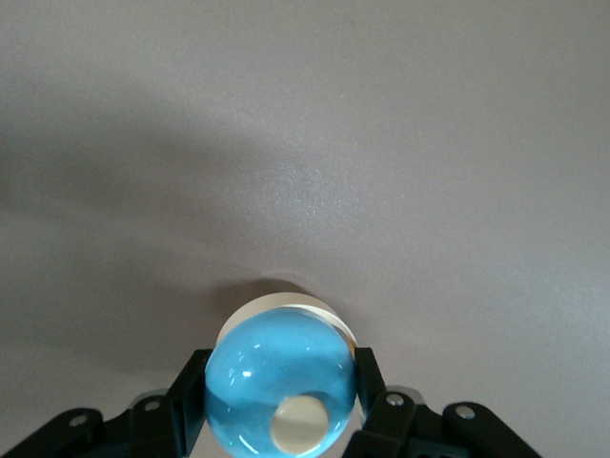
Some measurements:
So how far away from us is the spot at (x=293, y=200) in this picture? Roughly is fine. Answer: 167 mm.
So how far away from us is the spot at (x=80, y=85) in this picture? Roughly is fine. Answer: 140 mm.
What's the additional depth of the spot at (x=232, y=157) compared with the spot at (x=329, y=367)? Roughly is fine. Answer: 32 mm.
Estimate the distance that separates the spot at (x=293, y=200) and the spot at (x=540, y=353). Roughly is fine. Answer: 174 mm.
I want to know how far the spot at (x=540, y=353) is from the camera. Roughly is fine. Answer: 214 mm.
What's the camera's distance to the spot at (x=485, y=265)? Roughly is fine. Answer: 196 mm.
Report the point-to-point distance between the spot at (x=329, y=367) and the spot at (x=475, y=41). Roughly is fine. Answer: 163 mm.
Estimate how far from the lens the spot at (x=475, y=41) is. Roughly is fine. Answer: 175 mm.
